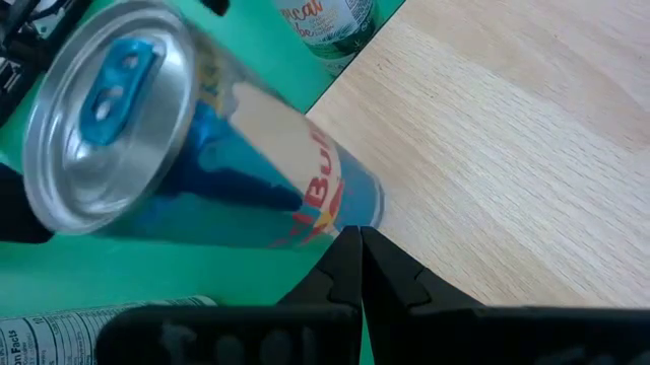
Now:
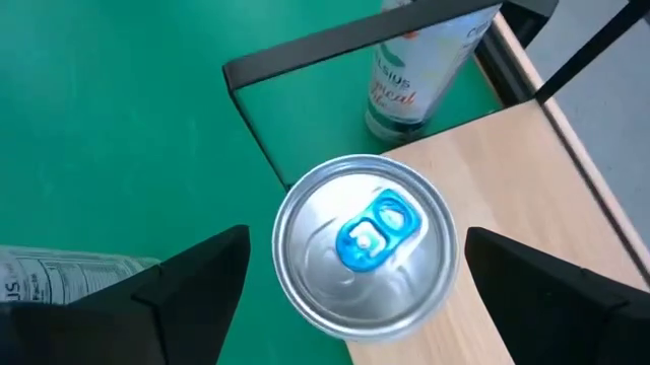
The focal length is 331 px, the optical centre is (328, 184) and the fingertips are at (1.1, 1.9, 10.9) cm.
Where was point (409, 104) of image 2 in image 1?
[322, 11]
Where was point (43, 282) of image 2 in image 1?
[24, 335]
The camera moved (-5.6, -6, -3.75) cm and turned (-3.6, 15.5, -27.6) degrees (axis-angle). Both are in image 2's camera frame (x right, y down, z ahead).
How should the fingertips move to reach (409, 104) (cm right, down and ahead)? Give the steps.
Match in image 1: (322, 11)
Lens distortion: small
Corrected for the turn = (322, 11) rotated by (3.6, -15.5, 27.6) degrees = (323, -21)
Disparity in y = -21 - 104 = -125 px
Pixels from centre = -21 - 184 = -205 px
Depth = (focal length * move down - pixels from centre * move ahead) / disparity = (331 * (-6) - (-205) * (-3.75)) / (-125) = (-1986 - 768.75) / (-125) = -2754.75 / (-125) = 22.0 cm
Right of the camera = (x - centre x) * depth / focal length = (409 - 328) * 22.0 / 331 = 5.4 cm
Down from the camera = (y - centre y) * depth / focal length = (104 - 184) * 22.0 / 331 = -5.3 cm
From the fingertips = (right, down, depth) - fingertips = (5.4, -5.3, 22.0) - (1.1, 1.9, 10.9) = (4.3, -7.2, 11.1) cm
Would closing now pinch that exact spot? no
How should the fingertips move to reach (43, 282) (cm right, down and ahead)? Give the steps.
Match in image 1: (24, 335)
Lens distortion: small
Corrected for the turn = (24, 335) rotated by (3.6, -15.5, 27.6) degrees = (-247, 123)
Disparity in x = -247 - 43 = -290 px
Pixels from centre = -247 - 328 = -575 px
Depth = (focal length * move right - pixels from centre * move ahead) / disparity = (331 * (-5.6) - (-575) * (-3.75)) / (-290) = (-1853.6 - 2156.25) / (-290) = -4009.85 / (-290) = 13.8 cm
Right of the camera ~ -12.1 cm
Down from the camera ~ 4.1 cm
From the fingertips = (right, down, depth) - fingertips = (-12.1, 4.1, 13.8) - (1.1, 1.9, 10.9) = (-13.2, 2.2, 2.9) cm
Would closing now pinch that exact spot? no
